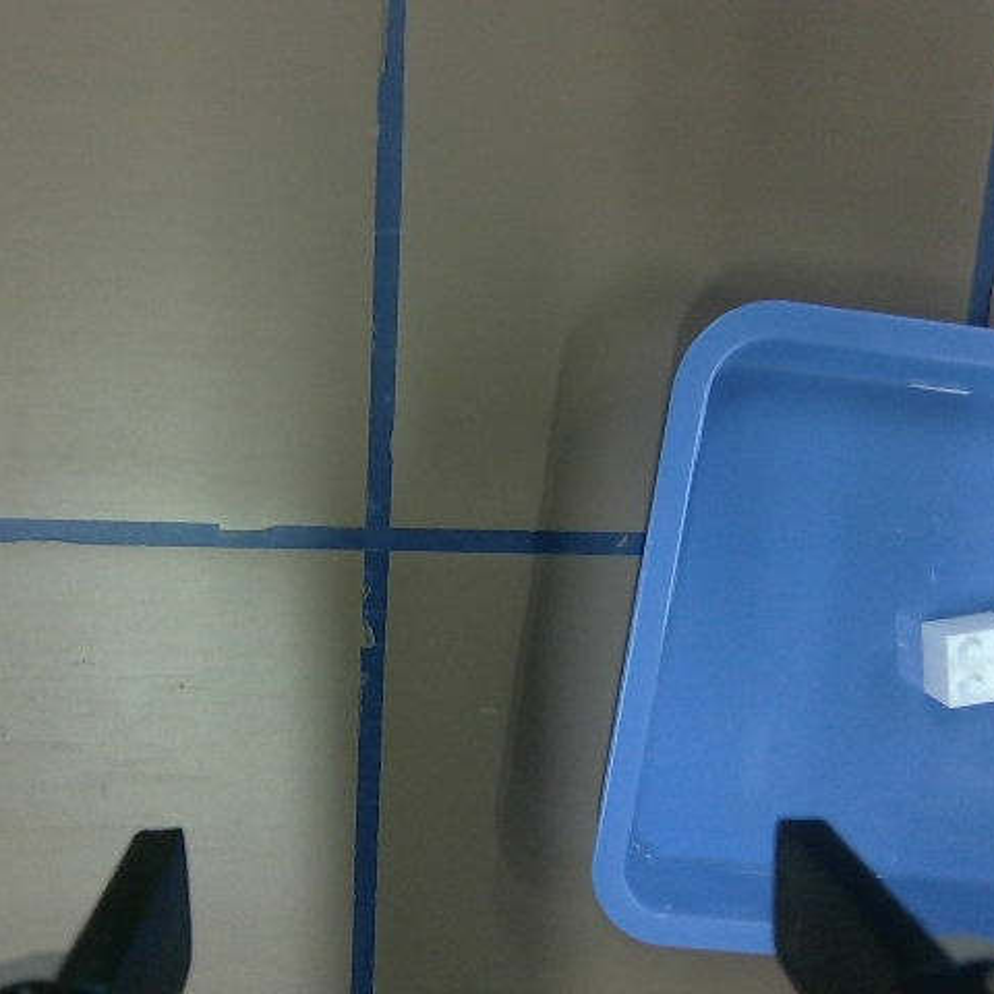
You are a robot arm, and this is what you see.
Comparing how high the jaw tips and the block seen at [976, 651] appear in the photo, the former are lower.
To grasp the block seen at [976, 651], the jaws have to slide right.
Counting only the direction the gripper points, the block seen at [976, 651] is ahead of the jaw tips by 23.2cm.
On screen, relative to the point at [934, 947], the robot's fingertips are higher.
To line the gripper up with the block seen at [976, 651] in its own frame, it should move 22.2cm right and 3.0cm down.
